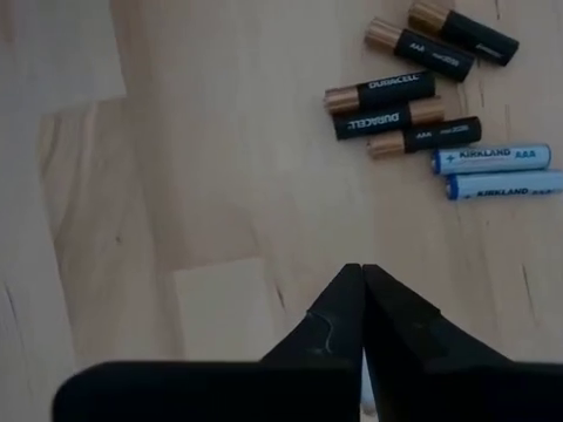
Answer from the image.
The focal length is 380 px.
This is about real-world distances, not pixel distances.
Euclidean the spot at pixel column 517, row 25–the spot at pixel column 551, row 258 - 3.7 inches
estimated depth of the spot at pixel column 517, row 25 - 5.6 inches
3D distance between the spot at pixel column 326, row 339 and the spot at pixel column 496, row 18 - 5.9 inches
